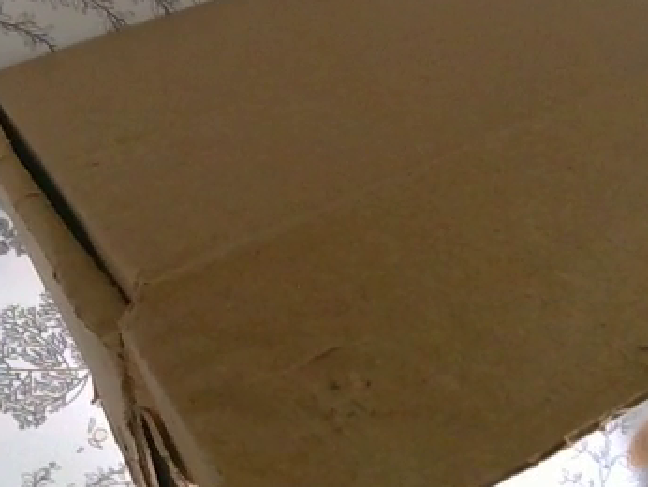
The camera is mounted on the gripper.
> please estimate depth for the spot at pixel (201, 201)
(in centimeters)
~13.5 cm
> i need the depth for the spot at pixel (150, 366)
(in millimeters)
~100 mm
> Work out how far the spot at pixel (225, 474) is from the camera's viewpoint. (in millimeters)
~84 mm
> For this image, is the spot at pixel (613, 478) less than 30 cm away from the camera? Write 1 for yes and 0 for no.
0
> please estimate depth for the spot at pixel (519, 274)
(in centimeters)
~11.1 cm
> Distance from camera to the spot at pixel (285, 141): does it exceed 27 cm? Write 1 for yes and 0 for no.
0
